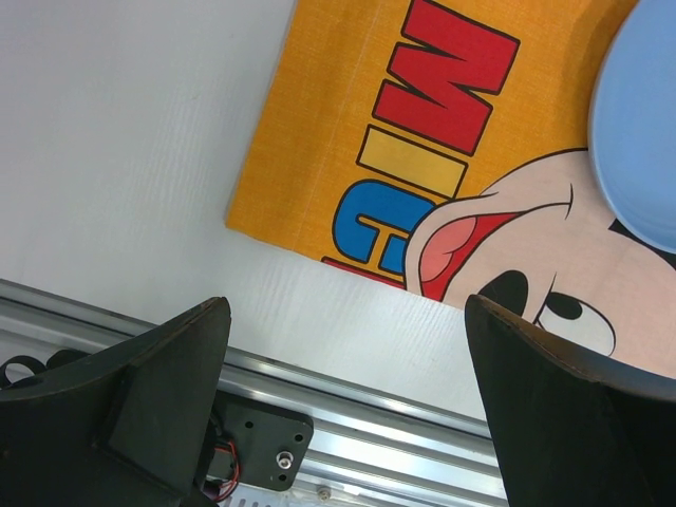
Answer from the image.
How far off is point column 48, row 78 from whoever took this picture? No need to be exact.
approximately 25 cm
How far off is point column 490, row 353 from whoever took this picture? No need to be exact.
approximately 12 cm
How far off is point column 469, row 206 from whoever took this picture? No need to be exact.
approximately 29 cm
